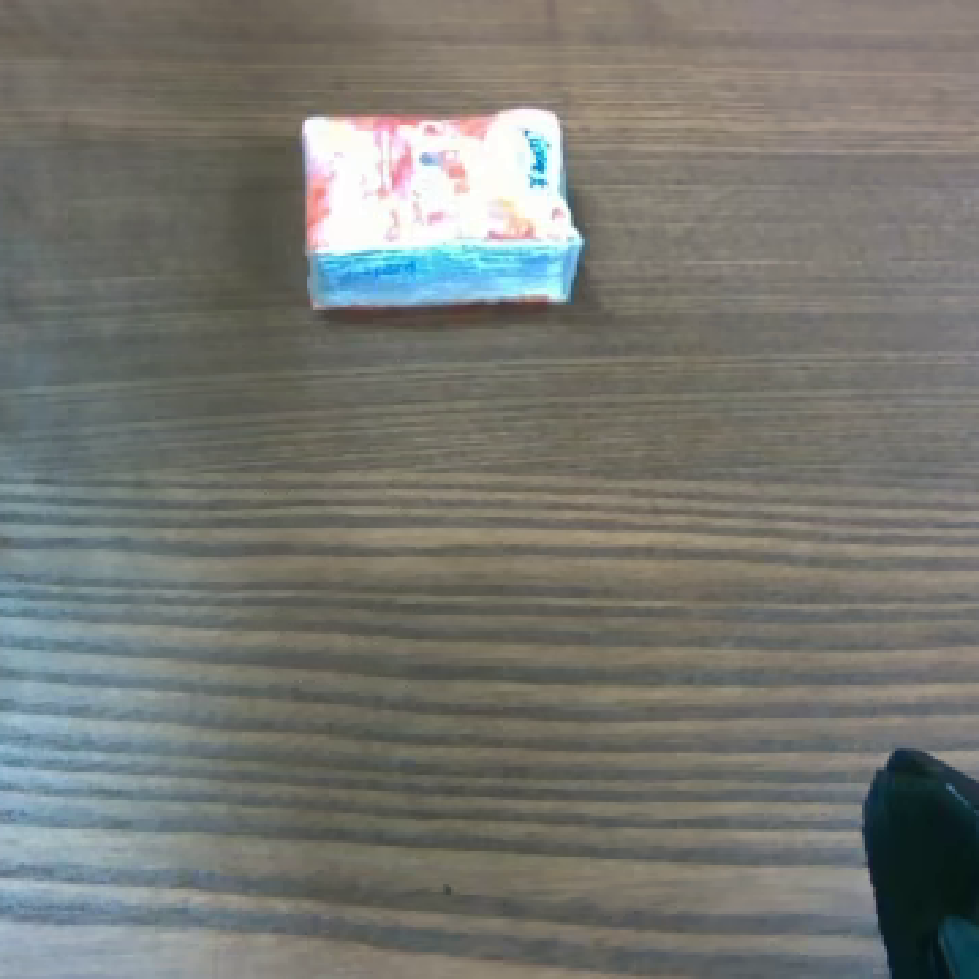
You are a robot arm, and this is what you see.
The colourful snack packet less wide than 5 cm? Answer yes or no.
no

